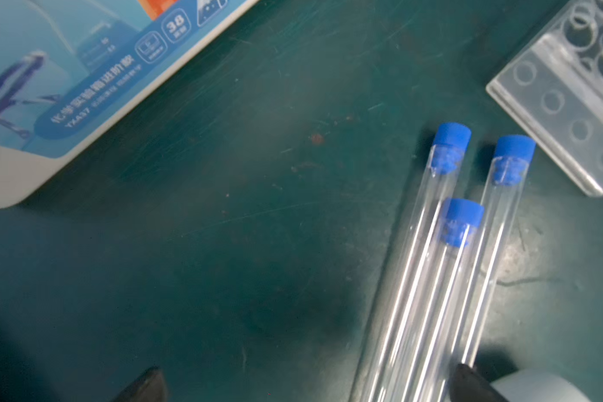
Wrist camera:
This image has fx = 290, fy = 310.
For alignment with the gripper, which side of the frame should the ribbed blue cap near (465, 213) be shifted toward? left
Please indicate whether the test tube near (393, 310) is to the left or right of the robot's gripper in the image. right
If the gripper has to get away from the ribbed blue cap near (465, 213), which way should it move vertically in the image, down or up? down
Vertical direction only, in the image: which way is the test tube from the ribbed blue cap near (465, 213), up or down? down
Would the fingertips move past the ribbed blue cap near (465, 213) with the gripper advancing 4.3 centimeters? no
